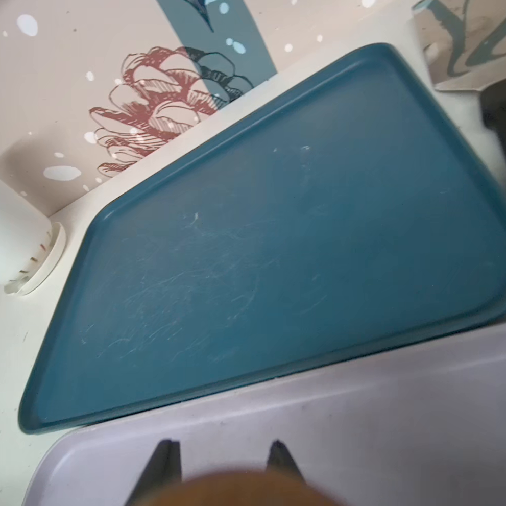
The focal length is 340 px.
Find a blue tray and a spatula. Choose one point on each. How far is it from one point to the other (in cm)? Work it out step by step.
Blue tray: at (332, 238), depth ≈ 22.4 cm
Spatula: at (481, 38), depth ≈ 24.8 cm
Offset in the image plane ≈ 17.9 cm
Depth offset = 24.8 - 22.4 = 2.4 cm
Distance = √(offset in the image plane² + depth offset²) = √(17.9² + 2.4²) = 18.1 cm
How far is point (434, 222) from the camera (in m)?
0.190
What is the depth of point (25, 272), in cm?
46.0
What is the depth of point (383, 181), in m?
0.226
